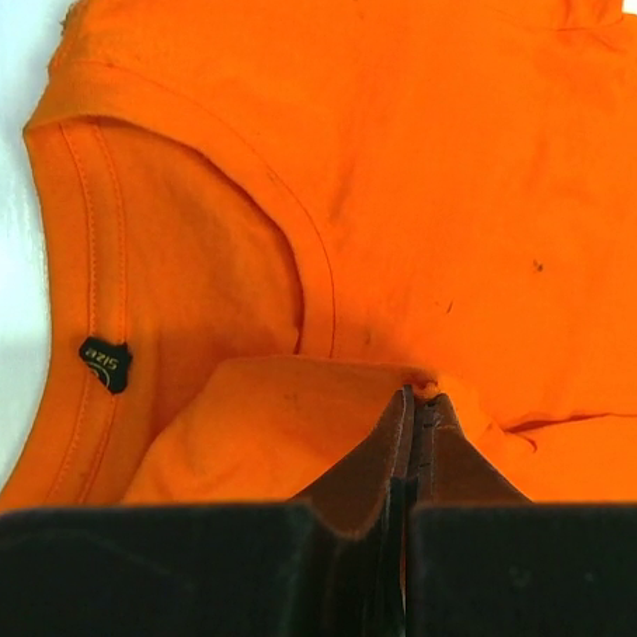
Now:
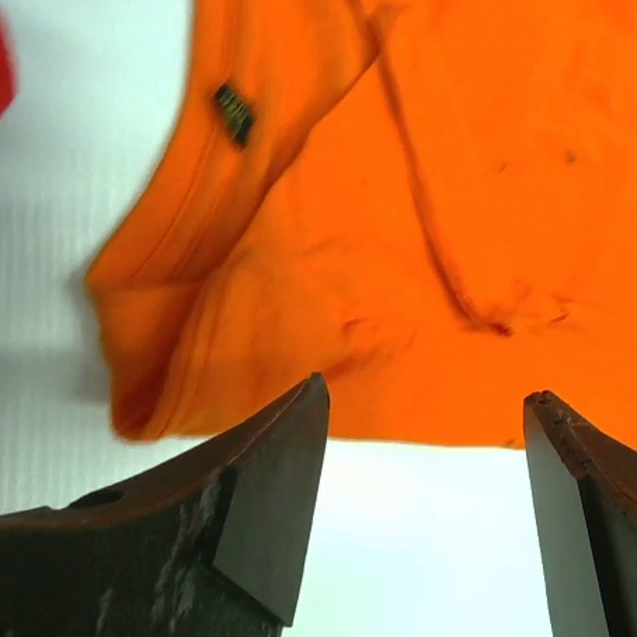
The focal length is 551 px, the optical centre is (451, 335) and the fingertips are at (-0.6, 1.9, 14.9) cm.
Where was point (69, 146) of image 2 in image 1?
out of view
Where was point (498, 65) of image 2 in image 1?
[434, 200]
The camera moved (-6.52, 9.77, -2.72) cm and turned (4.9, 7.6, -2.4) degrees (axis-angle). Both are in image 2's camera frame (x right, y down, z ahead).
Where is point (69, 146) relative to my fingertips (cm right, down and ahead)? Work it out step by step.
Same point in image 1: out of view, so can't triangulate
Depth by eye ≈ 16.9 cm
Right of the camera ≈ -11.9 cm
Down from the camera ≈ -5.9 cm
From the fingertips = (right, down, depth) − fingertips = (-11.9, -5.9, 16.9) − (-0.6, 1.9, 14.9) = (-11.3, -7.8, 2.0) cm
Between the fingers? no
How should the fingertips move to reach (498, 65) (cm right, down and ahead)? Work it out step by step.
Same point in image 1: (434, 200)
Lens distortion: small
Without the rotation = (434, 200) rotated by (-4.9, -7.6, 2.4) degrees = (366, 246)
Shift in y = 246 − 65 = 181 px
Pixels from centre = 246 − 335 = -89 px
Depth = (focal length × move down − pixels from centre × move ahead) ÷ shift = (551 × 9.77 − (-89) × (-2.72)) ÷ 181 = (5383.27 − 242.08) ÷ 181 = 5141.19 ÷ 181 = 28.4 cm
Right of the camera = (x − centre x) × depth ÷ focal length = (498 − 451) × 28.4 ÷ 551 = 2.4 cm
Down from the camera = (y − centre y) × depth ÷ focal length = (65 − 335) × 28.4 ÷ 551 = -13.9 cm
From the fingertips = (right, down, depth) − fingertips = (2.4, -13.9, 28.4) − (-0.6, 1.9, 14.9) = (3.0, -15.8, 13.5) cm
Between the fingers? no
